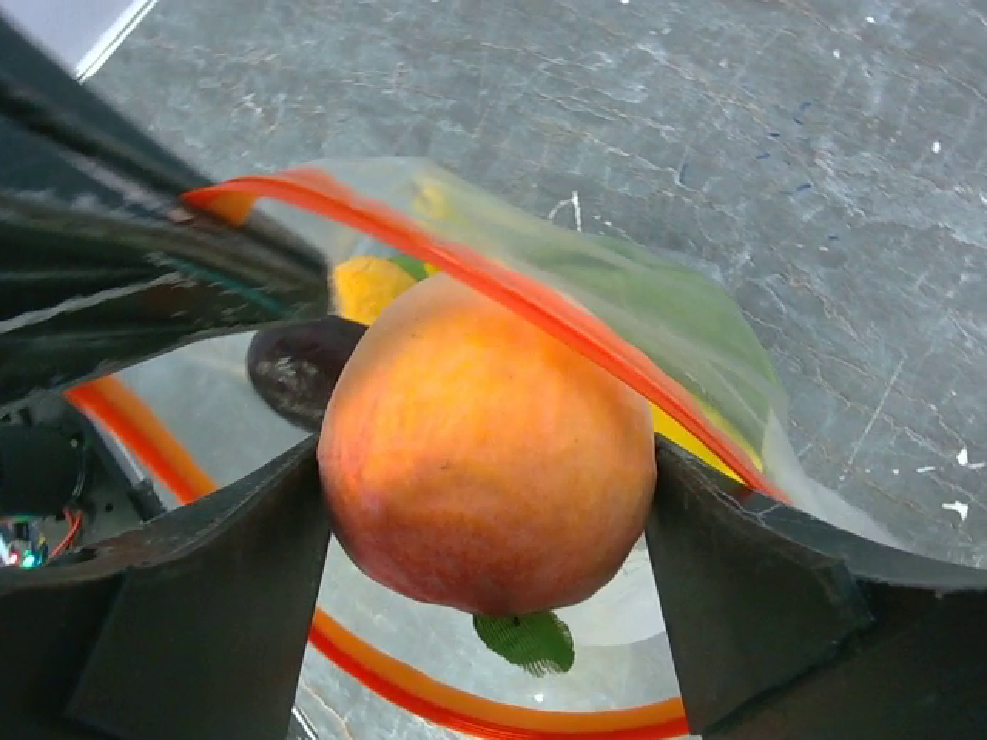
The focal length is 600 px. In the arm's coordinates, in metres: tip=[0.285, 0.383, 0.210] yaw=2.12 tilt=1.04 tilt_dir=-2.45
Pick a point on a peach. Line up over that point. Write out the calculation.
Peach: at (478, 447)
Where the gripper would land: (485, 439)
Offset right in the picture ≈ 0.011 m
Offset up in the picture ≈ -0.002 m
Picture right, in the arm's axes = (cos(yaw), sin(yaw)) = (cos(2.12), sin(2.12)) = (-0.522, 0.853)
Picture up, in the arm's axes = (-sin(yaw), cos(yaw)) = (-0.853, -0.522)
Move = offset right × picture right + offset up × picture up = 0.011 × (-0.522, 0.853) + (-0.002) × (-0.853, -0.522) = (-0.004, 0.010) m
Target = tip + move = (0.285, 0.383) + (-0.004, 0.010) = (0.281, 0.393) m
Length of the move = √((-0.004)² + 0.010²) = 0.011 m
Lined up before the move (within 0.02 m)? 0.011 < 0.02, so yes
